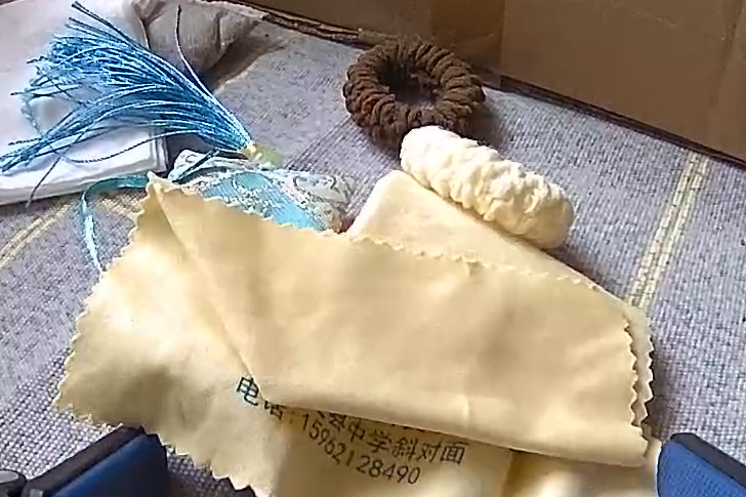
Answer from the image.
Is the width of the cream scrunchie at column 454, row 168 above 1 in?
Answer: No
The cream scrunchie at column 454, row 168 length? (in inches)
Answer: 1.8
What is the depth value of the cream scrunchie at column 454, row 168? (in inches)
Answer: 7.0
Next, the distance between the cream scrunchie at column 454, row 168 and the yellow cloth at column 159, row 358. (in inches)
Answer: 3.2
